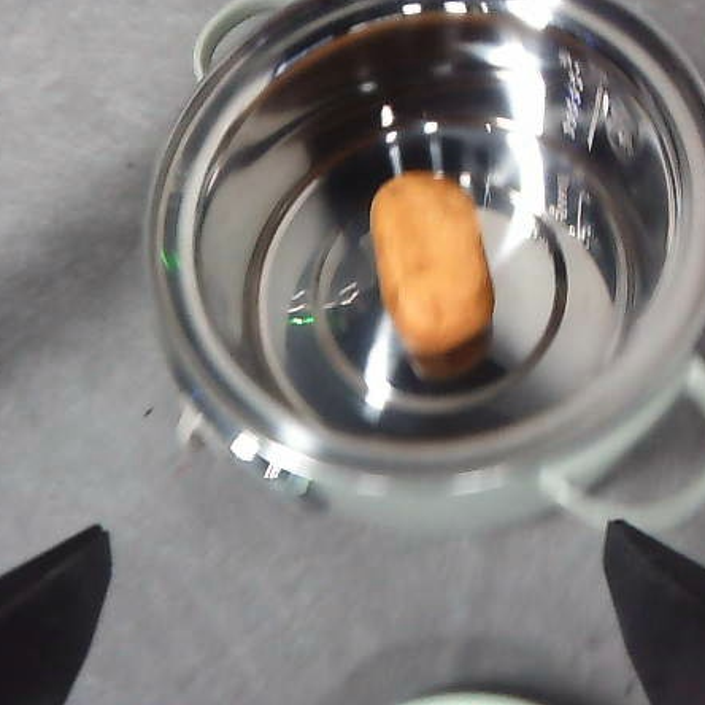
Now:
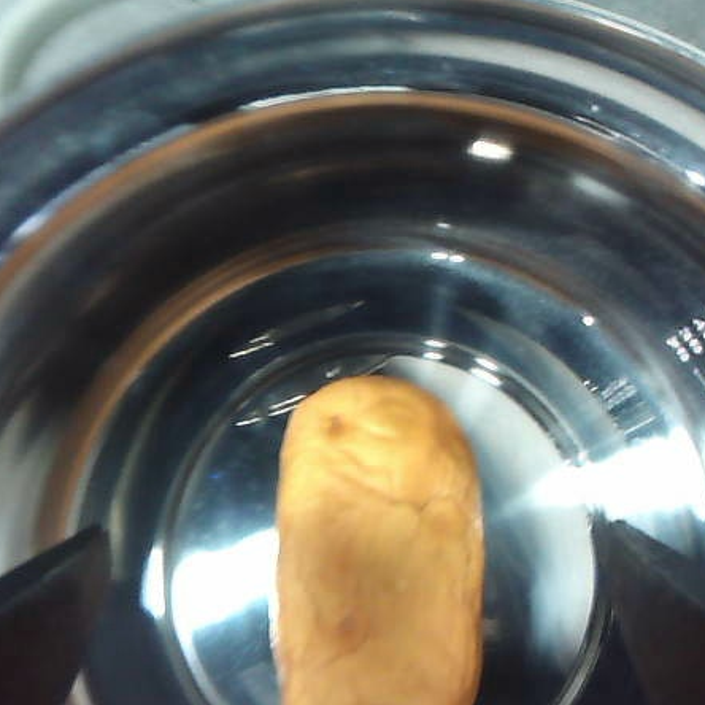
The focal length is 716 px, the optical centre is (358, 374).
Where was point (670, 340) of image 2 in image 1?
[551, 114]
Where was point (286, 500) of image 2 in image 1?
[379, 228]
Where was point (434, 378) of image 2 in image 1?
hidden
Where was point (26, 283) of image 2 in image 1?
[238, 150]
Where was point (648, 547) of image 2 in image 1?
on the gripper
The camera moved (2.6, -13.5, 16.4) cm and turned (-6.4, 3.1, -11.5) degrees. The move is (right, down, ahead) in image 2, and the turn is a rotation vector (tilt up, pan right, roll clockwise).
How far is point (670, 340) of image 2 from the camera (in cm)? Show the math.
Same point in image 1: (551, 114)
Lens distortion: small
Without the rotation = (551, 114) rotated by (6.4, -3.1, 11.5) degrees = (575, 67)
Disparity in y = 67 − 340 = -273 px
Pixels from centre = 67 − 374 = -307 px
Depth = (focal length × move down − pixels from centre × move ahead) ÷ disparity = (716 × (-13.5) − (-307) × 16.4) ÷ (-273) = (-9666 − (-5034.8)) ÷ (-273) = -4631.2 ÷ (-273) = 17.0 cm
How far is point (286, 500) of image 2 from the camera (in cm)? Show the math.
Same point in image 1: (379, 228)
Lens distortion: small
Without the rotation = (379, 228) rotated by (6.4, -3.1, 11.5) degrees = (378, 147)
Disparity in y = 147 − 500 = -353 px
Pixels from centre = 147 − 374 = -227 px
Depth = (focal length × move down − pixels from centre × move ahead) ÷ disparity = (716 × (-13.5) − (-227) × 16.4) ÷ (-353) = (-9666 − (-3722.8)) ÷ (-353) = -5943.2 ÷ (-353) = 16.8 cm
